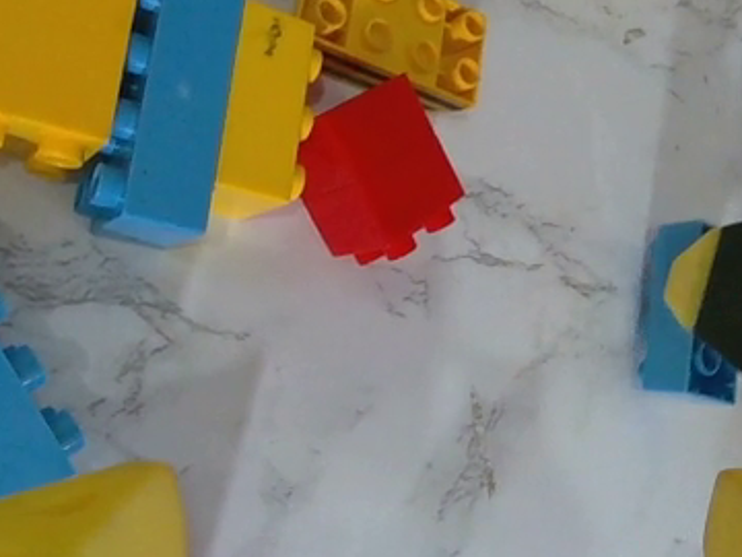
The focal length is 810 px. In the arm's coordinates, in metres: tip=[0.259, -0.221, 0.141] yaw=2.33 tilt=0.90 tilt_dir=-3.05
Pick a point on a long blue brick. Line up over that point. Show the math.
Long blue brick: at (681, 364)
Where the gripper would land: (121, 437)
Offset right in the image ≈ 0.193 m
Offset up in the image ≈ 0.021 m
Image right, in the arm's axes = (cos(yaw), sin(yaw)) = (cos(2.33), sin(2.33)) = (-0.688, 0.725)
Image up, in the arm's axes = (-sin(yaw), cos(yaw)) = (-0.725, -0.688)
Move = offset right · image right + offset up · image up = 0.193 · (-0.688, 0.725) + 0.021 · (-0.725, -0.688) = (-0.148, 0.125) m
Goal = tip + move = (0.259, -0.221) + (-0.148, 0.125) = (0.111, -0.096) m
Length of the move = √((-0.148)² + 0.125²) = 0.194 m
Already lined up (within 0.02 m)? 0.194 ≥ 0.02, so no
